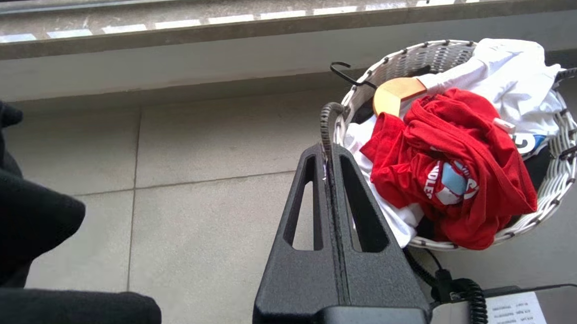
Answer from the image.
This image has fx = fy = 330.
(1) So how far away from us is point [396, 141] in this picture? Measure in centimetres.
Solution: I'd say 47.6 cm.
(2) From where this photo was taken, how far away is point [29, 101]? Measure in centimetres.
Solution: Its depth is about 84.1 cm.
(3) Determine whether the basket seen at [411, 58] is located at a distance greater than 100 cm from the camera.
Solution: no
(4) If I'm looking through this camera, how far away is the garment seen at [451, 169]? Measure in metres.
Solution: Maybe 0.390 m.
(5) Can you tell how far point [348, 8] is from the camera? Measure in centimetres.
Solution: I'd estimate 67.9 cm.
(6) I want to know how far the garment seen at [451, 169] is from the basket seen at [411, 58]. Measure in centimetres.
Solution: My estimate is 26.5 cm.
